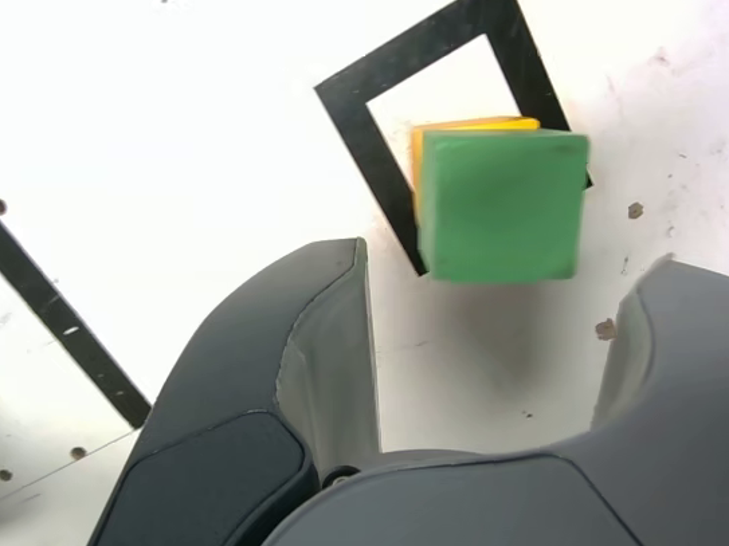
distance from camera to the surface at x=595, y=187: 0.260 meters.
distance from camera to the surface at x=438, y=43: 0.241 meters.
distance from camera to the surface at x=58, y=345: 0.286 meters.
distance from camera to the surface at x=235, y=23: 0.238 meters.
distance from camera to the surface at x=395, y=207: 0.264 meters.
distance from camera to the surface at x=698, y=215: 0.265 meters.
